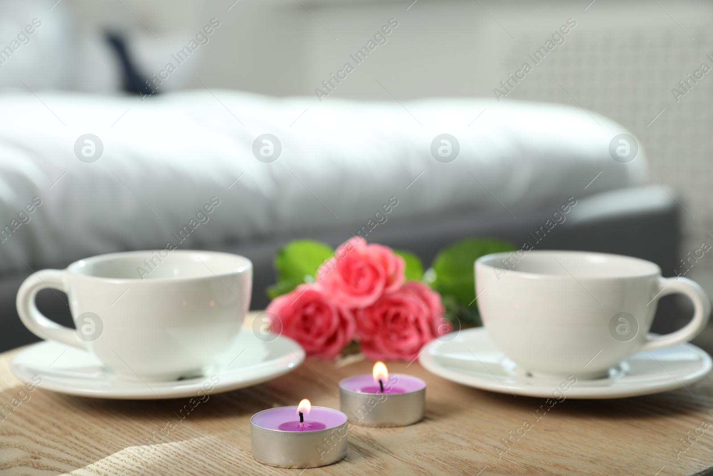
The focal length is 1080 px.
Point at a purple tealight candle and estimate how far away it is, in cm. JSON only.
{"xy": [299, 436], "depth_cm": 44.2}
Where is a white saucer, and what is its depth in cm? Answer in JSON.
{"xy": [106, 385], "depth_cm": 51.4}
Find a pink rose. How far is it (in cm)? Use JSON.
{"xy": [401, 323], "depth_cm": 61.2}
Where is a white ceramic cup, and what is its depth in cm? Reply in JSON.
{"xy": [147, 310], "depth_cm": 50.4}
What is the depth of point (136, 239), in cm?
81.7
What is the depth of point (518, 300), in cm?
51.8
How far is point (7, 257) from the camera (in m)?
0.750
